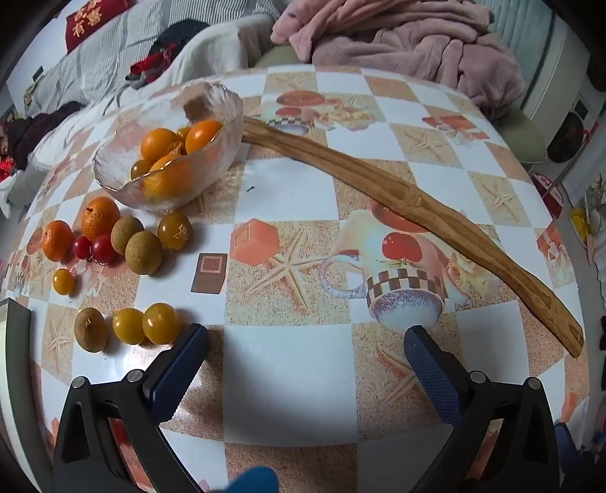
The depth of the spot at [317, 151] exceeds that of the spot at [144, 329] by 66 millimeters.
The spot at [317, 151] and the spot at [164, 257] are 132 millimeters apart.
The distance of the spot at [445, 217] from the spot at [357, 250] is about 67 millimeters.
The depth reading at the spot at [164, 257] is 133 millimeters.
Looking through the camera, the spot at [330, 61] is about 376 millimeters away.
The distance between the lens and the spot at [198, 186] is 132 millimeters.
